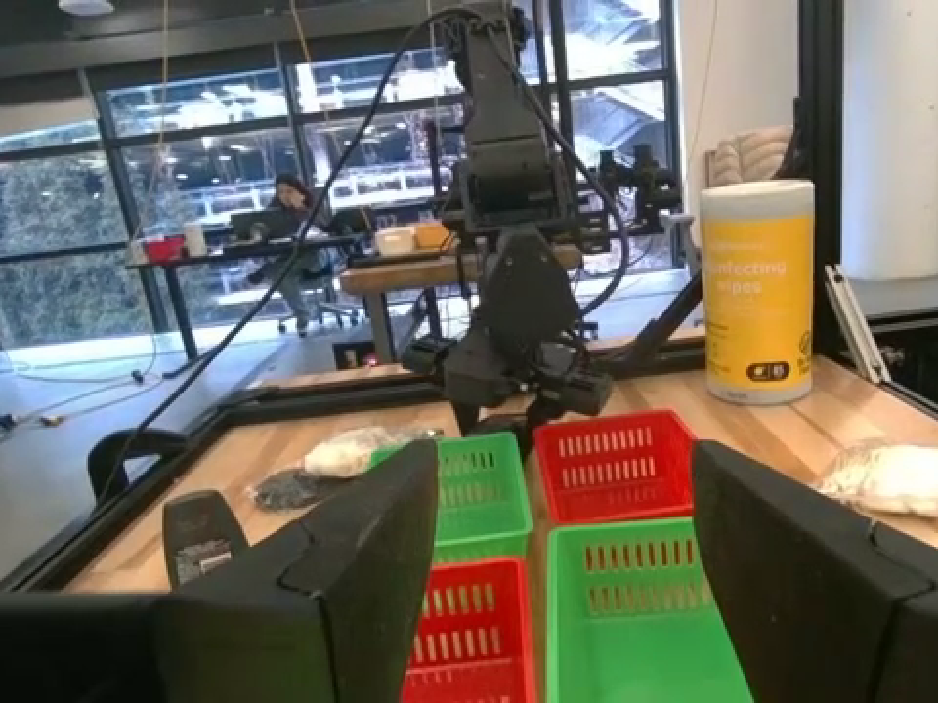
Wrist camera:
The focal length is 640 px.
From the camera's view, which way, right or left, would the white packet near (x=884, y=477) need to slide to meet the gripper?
left
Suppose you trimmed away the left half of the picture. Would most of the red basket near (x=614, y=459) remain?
yes
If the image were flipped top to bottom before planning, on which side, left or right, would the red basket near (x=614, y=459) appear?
right
